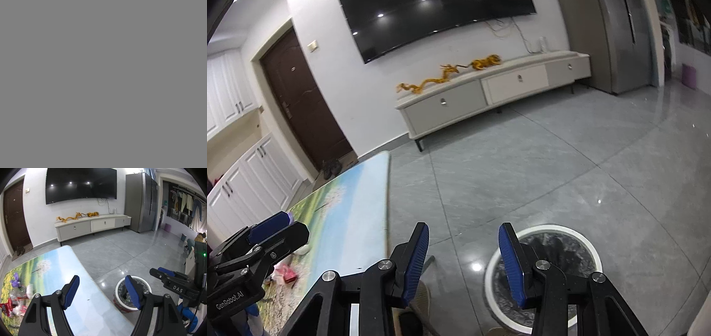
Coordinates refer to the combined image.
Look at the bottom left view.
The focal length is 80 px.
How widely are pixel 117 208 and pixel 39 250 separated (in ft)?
6.89

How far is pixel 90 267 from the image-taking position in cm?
95.4

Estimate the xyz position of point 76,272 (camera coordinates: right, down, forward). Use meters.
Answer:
(-0.104, 0.069, 0.299)

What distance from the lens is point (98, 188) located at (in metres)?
1.21

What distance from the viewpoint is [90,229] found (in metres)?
1.45

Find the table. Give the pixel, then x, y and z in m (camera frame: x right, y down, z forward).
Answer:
[80, 271], at (-0.089, 0.065, 0.303)

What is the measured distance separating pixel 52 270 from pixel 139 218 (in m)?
2.08

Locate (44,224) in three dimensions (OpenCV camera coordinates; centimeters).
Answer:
(-109.6, -57.1, 111.3)

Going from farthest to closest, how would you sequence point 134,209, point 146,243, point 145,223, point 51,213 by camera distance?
point 145,223, point 134,209, point 146,243, point 51,213

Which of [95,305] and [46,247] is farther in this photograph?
[46,247]

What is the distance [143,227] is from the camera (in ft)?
6.11

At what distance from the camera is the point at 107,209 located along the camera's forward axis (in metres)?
1.69

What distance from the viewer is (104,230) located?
1902mm

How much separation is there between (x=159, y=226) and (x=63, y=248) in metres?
3.64

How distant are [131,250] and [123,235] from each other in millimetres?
577

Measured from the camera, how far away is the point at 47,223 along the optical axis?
1.14 meters

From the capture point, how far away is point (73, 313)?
173 millimetres

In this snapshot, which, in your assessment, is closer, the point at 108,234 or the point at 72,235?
the point at 72,235
